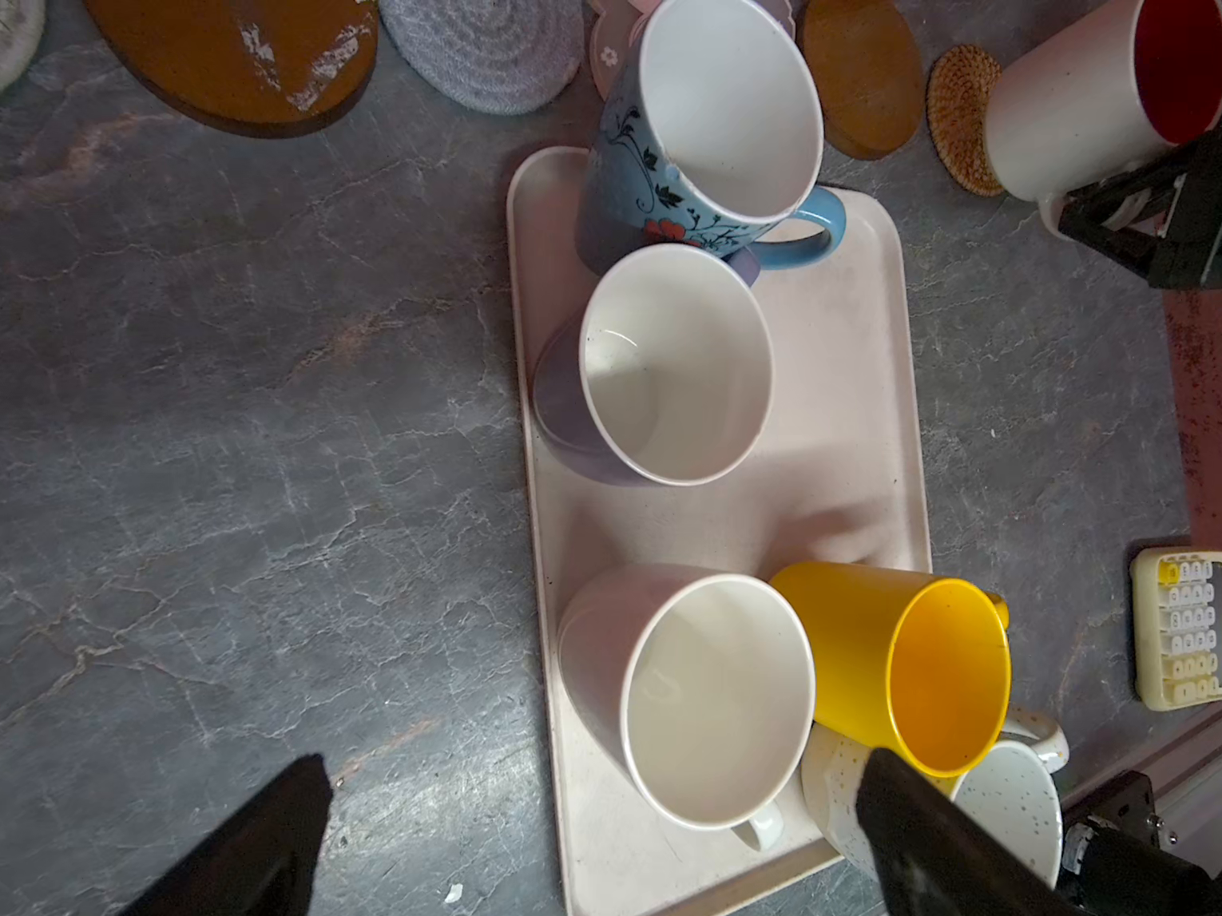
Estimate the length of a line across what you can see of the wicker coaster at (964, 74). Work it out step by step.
True size ≈ 10.4 cm
Edges: (963, 45), (965, 188)
Size in pixels = √((965 - 963)² + (188 - 45)²) = 143 px
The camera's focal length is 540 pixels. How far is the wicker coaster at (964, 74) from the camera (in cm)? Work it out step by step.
Depth = focal length × true size / size in pixels = 540 × 10.4 / 143 = 39.3 cm
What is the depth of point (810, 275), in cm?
34.4
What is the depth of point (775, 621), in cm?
20.8
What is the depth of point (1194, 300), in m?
0.54
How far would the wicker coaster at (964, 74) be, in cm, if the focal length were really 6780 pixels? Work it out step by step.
Depth = focal length × true size / size in pixels = 6780 × 10.4 / 143 = 493.1 cm
